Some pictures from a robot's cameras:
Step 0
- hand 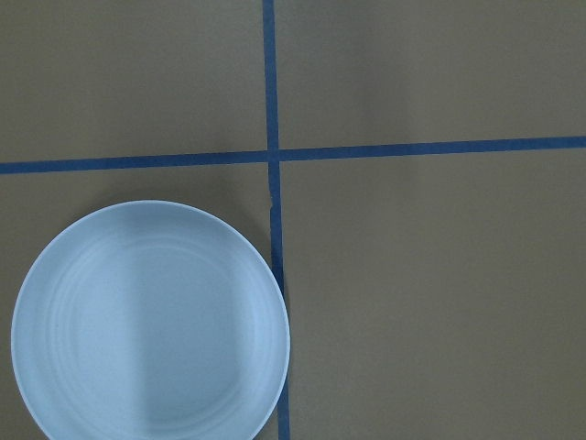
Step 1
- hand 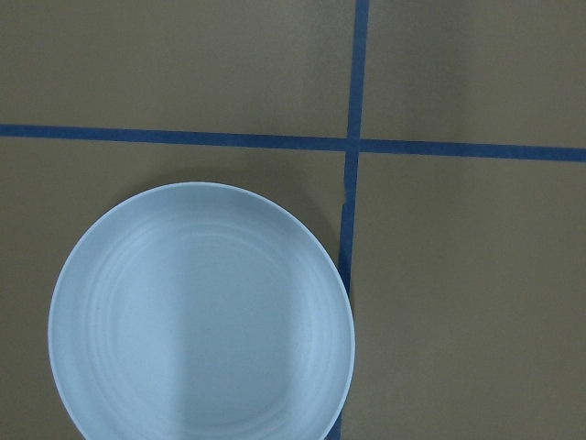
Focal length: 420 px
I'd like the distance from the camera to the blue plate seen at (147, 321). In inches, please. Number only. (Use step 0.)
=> 14.5
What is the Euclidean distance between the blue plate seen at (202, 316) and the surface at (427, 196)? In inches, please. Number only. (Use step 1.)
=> 7.7
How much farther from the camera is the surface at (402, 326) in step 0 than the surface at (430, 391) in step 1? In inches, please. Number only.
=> 1.9
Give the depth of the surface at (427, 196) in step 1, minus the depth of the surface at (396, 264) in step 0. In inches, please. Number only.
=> -2.0
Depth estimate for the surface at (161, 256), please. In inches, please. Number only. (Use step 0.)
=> 14.5
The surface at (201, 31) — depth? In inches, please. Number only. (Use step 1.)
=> 13.1
